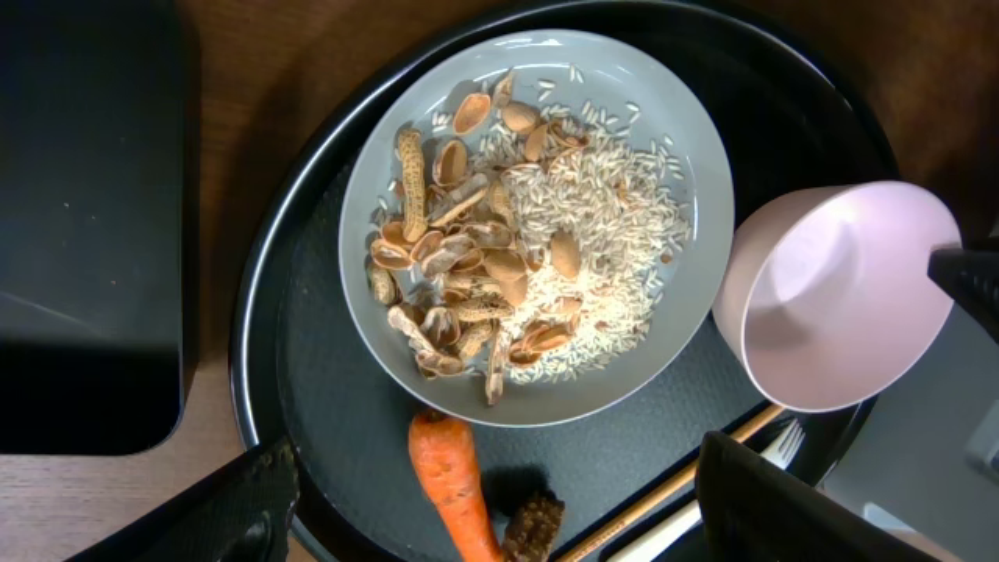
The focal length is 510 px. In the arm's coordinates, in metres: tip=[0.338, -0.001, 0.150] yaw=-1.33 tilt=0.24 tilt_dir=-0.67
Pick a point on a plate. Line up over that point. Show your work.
Plate: at (601, 72)
Spot straight below the gripper: (439, 261)
Error right in the image ≈ 0.072 m
Error up in the image ≈ 0.080 m
Image right, in the arm's axes = (cos(yaw), sin(yaw)) = (cos(-1.33), sin(-1.33)) = (0.238, -0.971)
Image up, in the arm's axes = (-sin(yaw), cos(yaw)) = (0.971, 0.238)
Move = error right * image right + error up * image up = 0.072 * (0.238, -0.971) + 0.080 * (0.971, 0.238) = (0.095, -0.051) m
Goal = tip + move = (0.338, -0.001) + (0.095, -0.051) = (0.433, -0.052) m
Length of the move = sqrt(0.095^2 + (-0.051)^2) = 0.108 m
Lined up before the move (within 0.02 m)? 0.108 >= 0.02, so no
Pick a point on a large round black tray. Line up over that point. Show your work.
Large round black tray: at (314, 391)
Spot straight below the gripper: (439, 261)
Error right in the image ≈ -0.063 m
Error up in the image ≈ -0.069 m
Image right, in the arm's axes = (cos(yaw), sin(yaw)) = (cos(-1.33), sin(-1.33)) = (0.238, -0.971)
Image up, in the arm's axes = (-sin(yaw), cos(yaw)) = (0.971, 0.238)
Move = error right * image right + error up * image up = -0.063 * (0.238, -0.971) + (-0.069) * (0.971, 0.238) = (-0.082, 0.045) m
Goal = tip + move = (0.338, -0.001) + (-0.082, 0.045) = (0.256, 0.044) m
Length of the move = sqrt((-0.082)^2 + 0.045^2) = 0.094 m
Lined up before the move (within 0.02 m)? 0.094 >= 0.02, so no
